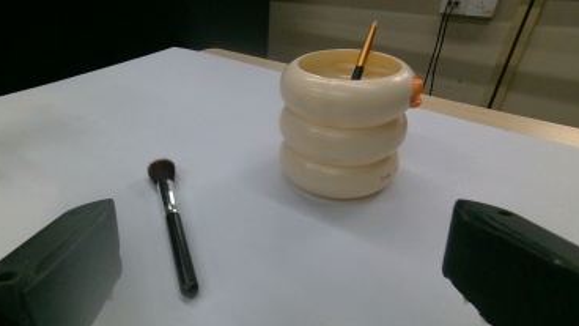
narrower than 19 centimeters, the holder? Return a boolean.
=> True
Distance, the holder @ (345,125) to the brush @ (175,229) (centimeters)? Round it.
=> About 14 centimeters
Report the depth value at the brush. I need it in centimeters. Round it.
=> About 25 centimeters
